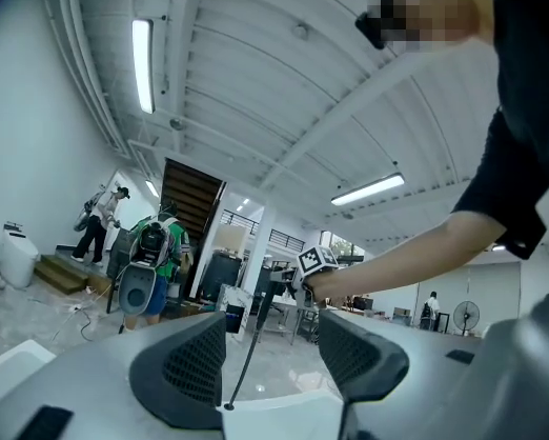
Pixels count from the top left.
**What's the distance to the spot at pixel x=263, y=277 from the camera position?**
about 3.12 meters

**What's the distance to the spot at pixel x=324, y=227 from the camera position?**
about 3.91 meters

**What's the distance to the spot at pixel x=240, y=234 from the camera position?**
about 4.26 meters

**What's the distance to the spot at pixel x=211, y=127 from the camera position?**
about 2.18 meters

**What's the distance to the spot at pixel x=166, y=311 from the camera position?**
about 2.01 meters

